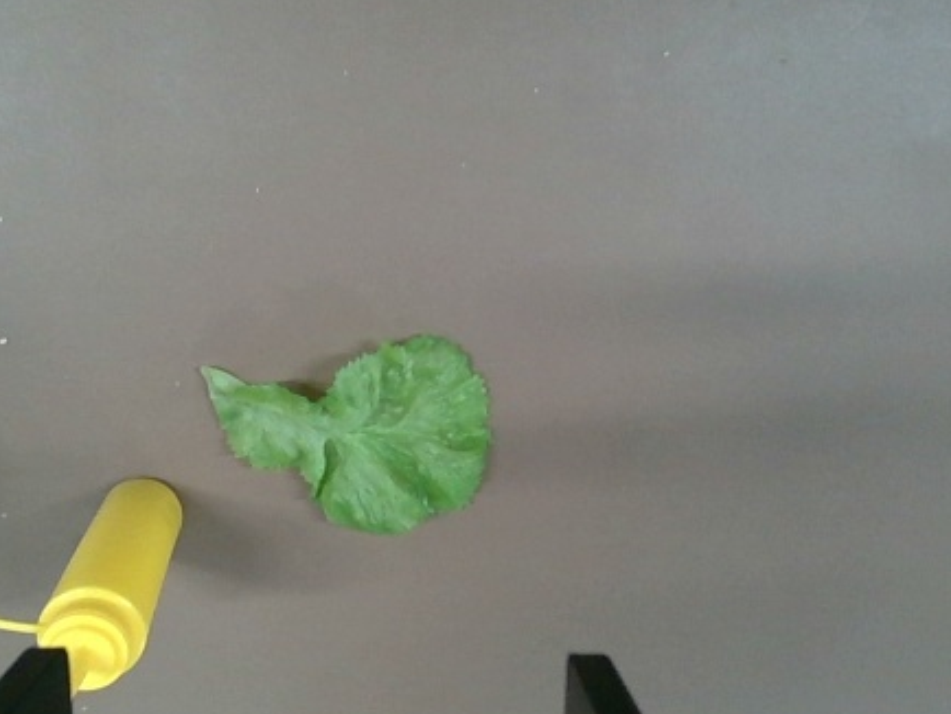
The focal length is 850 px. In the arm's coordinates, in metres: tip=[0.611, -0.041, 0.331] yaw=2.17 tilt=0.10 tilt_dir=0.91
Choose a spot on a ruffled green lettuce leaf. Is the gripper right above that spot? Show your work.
Ruffled green lettuce leaf: at (371, 432)
Going straight down, the gripper lands at: (339, 347)
Error right in the picture ≈ 0.018 m
Error up in the picture ≈ -0.047 m
Picture right, in the arm's axes = (cos(yaw), sin(yaw)) = (cos(2.17), sin(2.17)) = (-0.564, 0.826)
Picture up, in the arm's axes = (-sin(yaw), cos(yaw)) = (-0.826, -0.564)
Move = error right × picture right + error up × picture up = 0.018 × (-0.564, 0.826) + (-0.047) × (-0.826, -0.564) = (0.029, 0.041) m
New position = tip + move = (0.611, -0.041) + (0.029, 0.041) = (0.640, 0.000) m
Distance to move = √(0.029² + 0.041²) = 0.050 m
Lined up (within 0.02 m)? 0.050 ≥ 0.02, so no
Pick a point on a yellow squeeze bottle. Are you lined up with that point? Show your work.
Yellow squeeze bottle: at (115, 581)
Going straight down, the gripper lands at: (339, 347)
Error right in the picture ≈ -0.106 m
Error up in the picture ≈ -0.088 m
Picture right, in the arm's axes = (cos(yaw), sin(yaw)) = (cos(2.17), sin(2.17)) = (-0.564, 0.826)
Picture up, in the arm's axes = (-sin(yaw), cos(yaw)) = (-0.826, -0.564)
Move = error right × picture right + error up × picture up = -0.106 × (-0.564, 0.826) + (-0.088) × (-0.826, -0.564) = (0.132, -0.038) m
New position = tip + move = (0.611, -0.041) + (0.132, -0.038) = (0.743, -0.079) m
Distance to move = √(0.132² + (-0.038)²) = 0.137 m
Lined up (within 0.02 m)? 0.137 ≥ 0.02, so no
